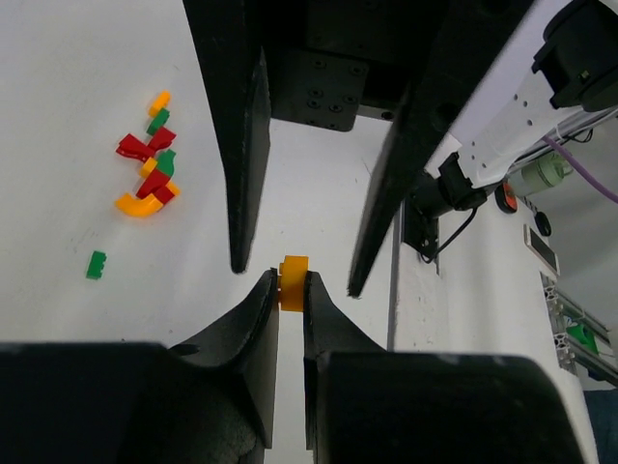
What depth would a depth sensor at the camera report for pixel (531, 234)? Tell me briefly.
99.0 cm.
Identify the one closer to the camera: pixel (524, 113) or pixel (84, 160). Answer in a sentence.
Pixel (84, 160) is the nearer one.
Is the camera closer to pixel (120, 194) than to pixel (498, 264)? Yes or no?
Yes
